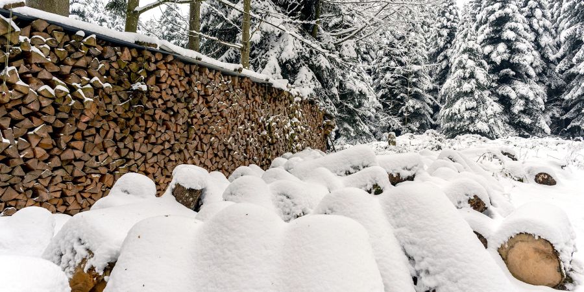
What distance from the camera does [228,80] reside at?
14.9ft

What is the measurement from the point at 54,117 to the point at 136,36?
113 cm

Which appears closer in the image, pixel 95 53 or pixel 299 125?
pixel 95 53

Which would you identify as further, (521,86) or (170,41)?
(521,86)

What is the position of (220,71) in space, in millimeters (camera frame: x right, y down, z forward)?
(-1039, -1096, 4355)

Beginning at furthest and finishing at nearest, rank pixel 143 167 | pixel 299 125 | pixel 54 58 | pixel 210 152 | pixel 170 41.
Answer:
pixel 170 41, pixel 299 125, pixel 210 152, pixel 143 167, pixel 54 58

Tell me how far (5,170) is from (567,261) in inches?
156

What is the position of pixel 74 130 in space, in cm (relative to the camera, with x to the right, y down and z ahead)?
(-200, -15, 274)

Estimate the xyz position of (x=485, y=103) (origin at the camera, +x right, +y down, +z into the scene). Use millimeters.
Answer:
(10216, -2249, 15766)

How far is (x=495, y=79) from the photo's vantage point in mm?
16969

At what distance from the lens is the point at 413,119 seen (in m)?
18.2

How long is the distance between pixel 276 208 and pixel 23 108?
2.23m

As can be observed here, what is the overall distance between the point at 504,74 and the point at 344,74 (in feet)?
43.4

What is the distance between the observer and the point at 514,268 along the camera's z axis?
180cm

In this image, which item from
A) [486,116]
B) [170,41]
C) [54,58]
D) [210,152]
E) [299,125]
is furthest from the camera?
[486,116]

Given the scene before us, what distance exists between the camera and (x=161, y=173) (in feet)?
11.8

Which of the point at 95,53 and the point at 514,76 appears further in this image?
the point at 514,76

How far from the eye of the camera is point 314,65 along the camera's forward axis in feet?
27.1

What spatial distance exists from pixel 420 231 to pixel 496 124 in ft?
56.5

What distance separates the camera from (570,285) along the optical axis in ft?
5.93

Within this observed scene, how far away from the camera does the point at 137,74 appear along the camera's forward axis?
325 cm

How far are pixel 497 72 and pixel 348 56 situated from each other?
13.6 meters

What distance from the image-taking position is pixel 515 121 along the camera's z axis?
1638 cm
